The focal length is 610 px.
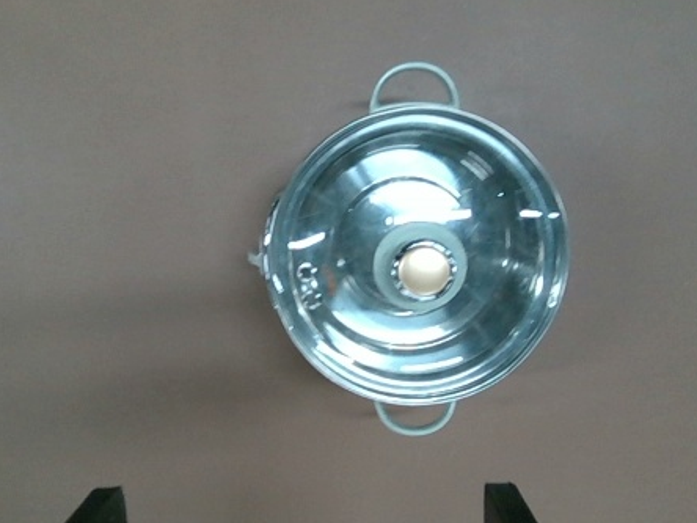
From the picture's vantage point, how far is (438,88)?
60.0 centimetres

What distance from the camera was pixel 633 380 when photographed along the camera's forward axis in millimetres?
636

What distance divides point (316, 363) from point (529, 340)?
187 mm

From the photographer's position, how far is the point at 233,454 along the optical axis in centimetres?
65.5

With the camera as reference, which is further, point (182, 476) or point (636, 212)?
point (182, 476)

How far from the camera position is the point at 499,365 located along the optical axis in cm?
52.6

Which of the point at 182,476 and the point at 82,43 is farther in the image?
the point at 182,476

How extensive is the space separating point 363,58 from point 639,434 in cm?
48.7

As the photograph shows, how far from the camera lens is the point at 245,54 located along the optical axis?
0.599 metres

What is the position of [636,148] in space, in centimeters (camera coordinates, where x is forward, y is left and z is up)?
(60.5, -28.6, 11.2)

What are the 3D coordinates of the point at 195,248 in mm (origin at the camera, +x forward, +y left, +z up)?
(626, 158, 13)

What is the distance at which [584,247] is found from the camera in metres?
0.619

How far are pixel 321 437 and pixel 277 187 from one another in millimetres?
269

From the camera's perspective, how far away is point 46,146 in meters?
0.613

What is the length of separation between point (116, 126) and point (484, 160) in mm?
363

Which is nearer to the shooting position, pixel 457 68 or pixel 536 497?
pixel 457 68

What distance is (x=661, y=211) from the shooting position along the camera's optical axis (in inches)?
24.12

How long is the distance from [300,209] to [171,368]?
0.254 meters

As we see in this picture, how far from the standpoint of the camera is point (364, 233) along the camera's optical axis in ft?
1.832

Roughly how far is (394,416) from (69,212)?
1.312 ft

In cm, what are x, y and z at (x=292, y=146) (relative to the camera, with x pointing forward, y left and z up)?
(61.0, 5.6, 11.4)
